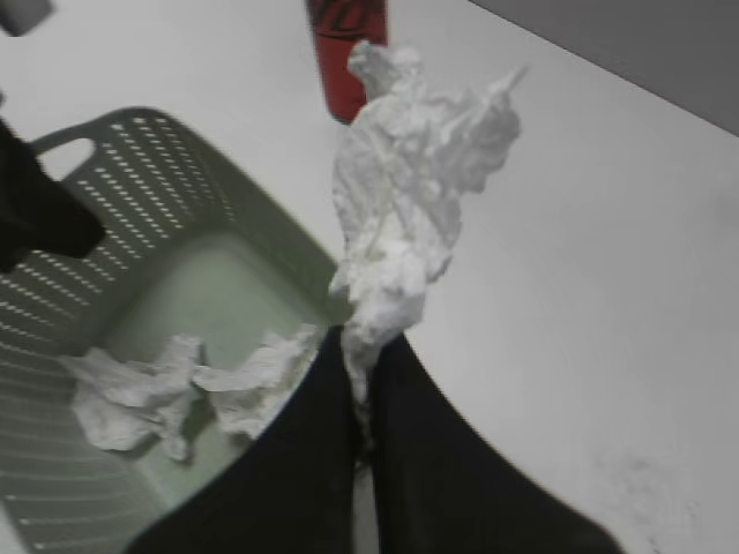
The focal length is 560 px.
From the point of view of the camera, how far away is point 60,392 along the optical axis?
31.5 centimetres

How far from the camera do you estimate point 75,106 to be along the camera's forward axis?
1.595ft

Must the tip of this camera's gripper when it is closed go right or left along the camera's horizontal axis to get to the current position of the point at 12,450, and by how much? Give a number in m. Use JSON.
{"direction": "left", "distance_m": 0.160}

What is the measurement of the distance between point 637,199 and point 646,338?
102 millimetres

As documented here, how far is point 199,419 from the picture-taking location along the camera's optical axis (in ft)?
1.08

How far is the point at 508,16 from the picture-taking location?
0.48m

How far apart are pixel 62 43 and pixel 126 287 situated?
0.992ft

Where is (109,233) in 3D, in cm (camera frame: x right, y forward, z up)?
(-15.2, 32.9, 1.3)

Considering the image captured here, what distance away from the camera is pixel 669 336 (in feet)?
1.15

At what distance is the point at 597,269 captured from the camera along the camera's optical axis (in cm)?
37.5

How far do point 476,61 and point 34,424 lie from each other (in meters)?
0.40

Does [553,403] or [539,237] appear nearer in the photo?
[553,403]

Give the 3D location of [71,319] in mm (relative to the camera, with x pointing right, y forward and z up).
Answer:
(-177, 336, -37)

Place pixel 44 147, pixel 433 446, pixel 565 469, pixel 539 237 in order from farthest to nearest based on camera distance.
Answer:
pixel 539 237 > pixel 565 469 > pixel 44 147 > pixel 433 446

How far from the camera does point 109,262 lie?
0.34m

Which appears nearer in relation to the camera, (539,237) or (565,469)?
(565,469)

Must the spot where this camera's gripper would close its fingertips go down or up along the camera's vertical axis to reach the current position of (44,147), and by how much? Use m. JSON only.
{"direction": "up", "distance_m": 0.079}

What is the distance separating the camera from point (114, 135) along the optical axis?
0.977 ft

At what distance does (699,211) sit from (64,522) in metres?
0.41

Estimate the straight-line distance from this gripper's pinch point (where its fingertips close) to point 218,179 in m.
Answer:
0.21

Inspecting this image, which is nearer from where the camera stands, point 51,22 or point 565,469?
point 565,469

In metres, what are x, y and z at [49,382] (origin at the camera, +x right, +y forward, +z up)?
(-0.176, 0.311, -0.069)

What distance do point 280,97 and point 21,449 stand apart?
0.31m

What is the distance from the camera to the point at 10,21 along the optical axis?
53.0 cm

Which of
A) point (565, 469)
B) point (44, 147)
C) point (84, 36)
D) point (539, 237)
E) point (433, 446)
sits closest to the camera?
point (433, 446)

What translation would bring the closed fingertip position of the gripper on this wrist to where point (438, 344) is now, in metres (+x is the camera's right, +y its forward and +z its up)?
(0.043, 0.241, -0.031)

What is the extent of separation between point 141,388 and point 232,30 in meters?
0.34
